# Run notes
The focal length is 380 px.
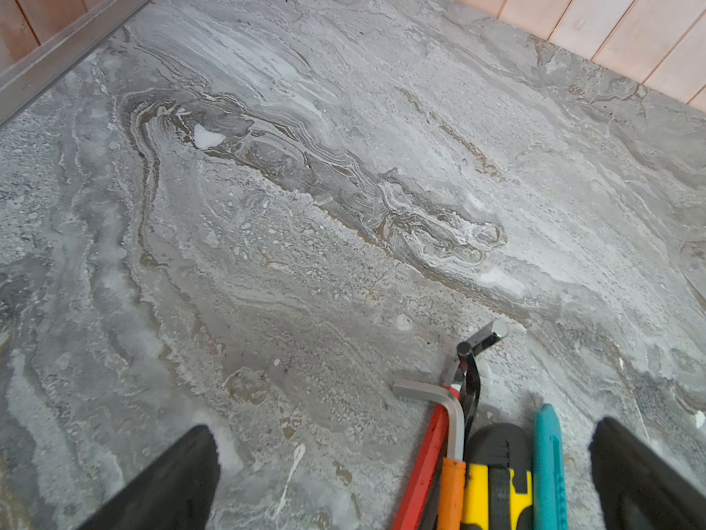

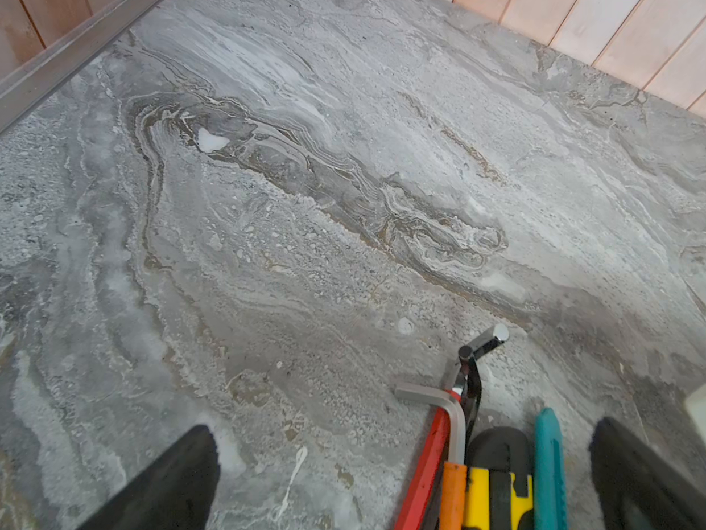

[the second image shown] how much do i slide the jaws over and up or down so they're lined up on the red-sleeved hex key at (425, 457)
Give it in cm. right 1.3 centimetres, then down 10.8 centimetres
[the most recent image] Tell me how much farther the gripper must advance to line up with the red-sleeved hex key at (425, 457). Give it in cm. 6.9 centimetres
